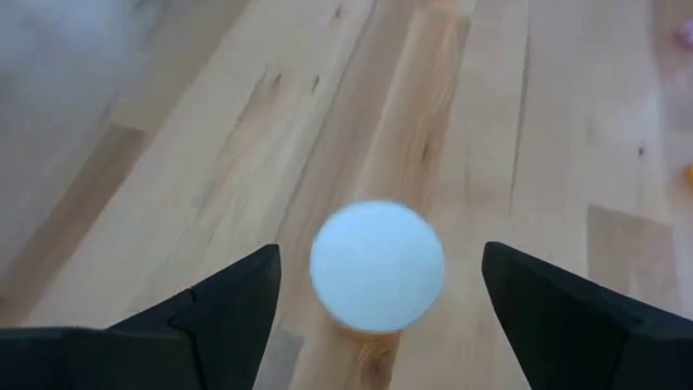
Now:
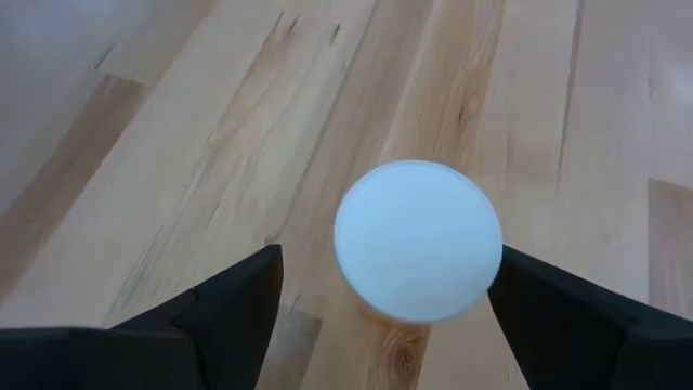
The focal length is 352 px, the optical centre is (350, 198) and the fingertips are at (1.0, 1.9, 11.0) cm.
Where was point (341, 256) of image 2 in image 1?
[316, 279]
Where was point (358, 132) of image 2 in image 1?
[335, 172]
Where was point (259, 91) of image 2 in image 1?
[248, 136]
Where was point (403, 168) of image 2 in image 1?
[369, 208]
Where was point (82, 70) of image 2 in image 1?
[90, 121]
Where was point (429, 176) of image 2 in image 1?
[389, 214]
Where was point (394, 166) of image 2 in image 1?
[363, 205]
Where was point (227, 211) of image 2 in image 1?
[221, 243]
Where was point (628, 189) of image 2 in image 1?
[570, 213]
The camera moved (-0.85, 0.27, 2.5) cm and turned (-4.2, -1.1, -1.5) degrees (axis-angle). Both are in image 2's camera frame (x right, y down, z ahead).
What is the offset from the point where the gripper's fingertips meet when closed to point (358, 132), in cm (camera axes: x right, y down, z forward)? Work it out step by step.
Match in image 1: (335, 172)
Lens distortion: small
With the camera's turn undone = (335, 172) rotated by (4.2, 1.1, 1.5) degrees = (343, 146)
Parallax in x = 343 − 358 = -15 px
Pixels from centre = 343 − 350 = -7 px
Depth = (focal length × move right − pixels from centre × move ahead) ÷ parallax = (352 × (-0.85) − (-7) × 2.5) ÷ (-15) = (-299.2 − (-17.5)) ÷ (-15) = -281.7 ÷ (-15) = 18.8 cm
Right of the camera = (x − centre x) × depth ÷ focal length = (358 − 350) × 18.8 ÷ 352 = 0.4 cm
Down from the camera = (y − centre y) × depth ÷ focal length = (132 − 198) × 18.8 ÷ 352 = -3.5 cm
Offset = (right, down, depth) − fingertips = (0.4, -3.5, 18.8) − (1.0, 1.9, 11.0) = (-0.6, -5.4, 7.8) cm
Between the fingers? no
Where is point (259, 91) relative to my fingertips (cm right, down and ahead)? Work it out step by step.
Match in image 1: (248, 136)
Lens distortion: small
With the camera's turn undone = (248, 136) rotated by (4.2, 1.1, 1.5) degrees = (256, 107)
Parallax in y = 107 − 91 = 16 px
Pixels from centre = 107 − 198 = -91 px
Depth = (focal length × move down − pixels from centre × move ahead) ÷ parallax = (352 × 0.27 − (-91) × 2.5) ÷ 16 = (95.04 − (-227.5)) ÷ 16 = 322.54 ÷ 16 = 20.2 cm
Right of the camera = (x − centre x) × depth ÷ focal length = (259 − 350) × 20.2 ÷ 352 = -5.2 cm
Down from the camera = (y − centre y) × depth ÷ focal length = (91 − 198) × 20.2 ÷ 352 = -6.1 cm
Offset = (right, down, depth) − fingertips = (-5.2, -6.1, 20.2) − (1.0, 1.9, 11.0) = (-6.2, -8.0, 9.2) cm
Between the fingers? no
